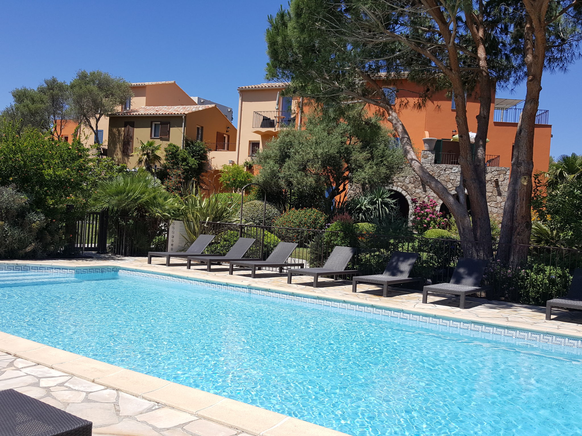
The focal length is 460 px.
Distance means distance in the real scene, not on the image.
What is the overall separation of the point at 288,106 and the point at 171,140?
2131cm

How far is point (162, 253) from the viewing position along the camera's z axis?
41.6 ft

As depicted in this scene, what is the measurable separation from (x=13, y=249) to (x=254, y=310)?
7469mm

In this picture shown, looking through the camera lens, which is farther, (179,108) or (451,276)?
(179,108)

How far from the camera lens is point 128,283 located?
418 inches

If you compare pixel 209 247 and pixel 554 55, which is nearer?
pixel 554 55

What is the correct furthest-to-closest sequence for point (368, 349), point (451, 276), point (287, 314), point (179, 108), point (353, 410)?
point (179, 108) > point (451, 276) > point (287, 314) > point (368, 349) > point (353, 410)

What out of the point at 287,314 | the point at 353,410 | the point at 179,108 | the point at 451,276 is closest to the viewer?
the point at 353,410

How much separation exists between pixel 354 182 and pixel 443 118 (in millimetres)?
8921

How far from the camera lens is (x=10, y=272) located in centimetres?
1046

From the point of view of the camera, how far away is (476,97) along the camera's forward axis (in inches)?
507

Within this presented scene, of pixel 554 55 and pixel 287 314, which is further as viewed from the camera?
pixel 554 55

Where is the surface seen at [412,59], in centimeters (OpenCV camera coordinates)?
(307, -402, 1175)

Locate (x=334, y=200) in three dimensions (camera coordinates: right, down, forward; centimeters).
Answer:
(209, -84, 2256)

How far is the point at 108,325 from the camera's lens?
663 cm

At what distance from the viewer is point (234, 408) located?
3.31m

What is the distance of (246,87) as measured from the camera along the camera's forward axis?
32.0m

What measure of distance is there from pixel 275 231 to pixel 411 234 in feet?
16.3

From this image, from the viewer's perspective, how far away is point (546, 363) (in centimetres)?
601

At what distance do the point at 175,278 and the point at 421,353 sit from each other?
665cm

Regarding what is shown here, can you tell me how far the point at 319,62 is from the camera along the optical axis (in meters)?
10.8

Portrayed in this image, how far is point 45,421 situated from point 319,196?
19722 millimetres

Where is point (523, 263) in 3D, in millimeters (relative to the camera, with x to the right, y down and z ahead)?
(4835, 954, 9641)
